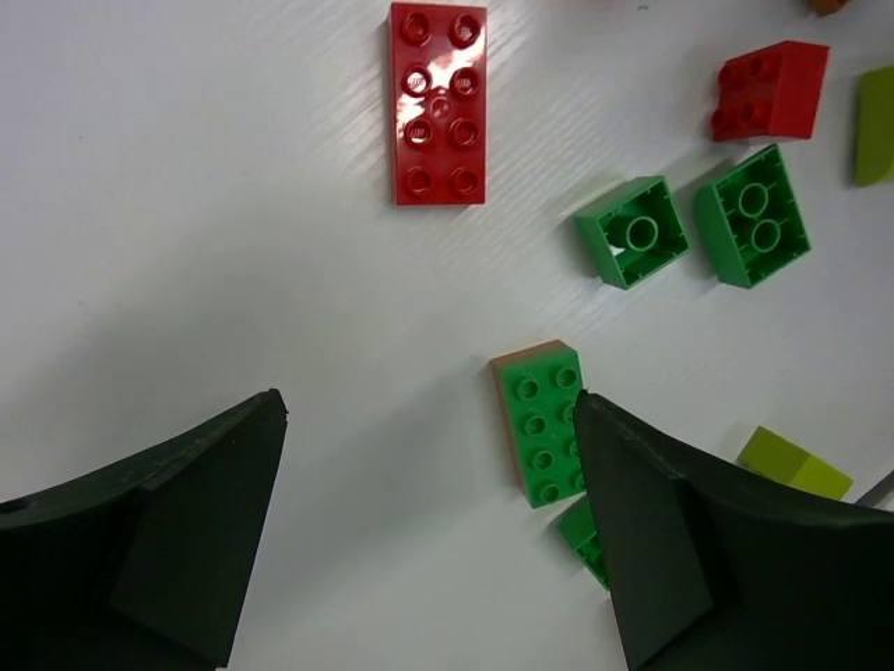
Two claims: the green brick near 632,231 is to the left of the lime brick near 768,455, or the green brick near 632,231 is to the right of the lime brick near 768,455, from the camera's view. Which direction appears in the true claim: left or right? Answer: left
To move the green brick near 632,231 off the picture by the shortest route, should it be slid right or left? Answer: right
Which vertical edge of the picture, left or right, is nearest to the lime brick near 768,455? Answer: right
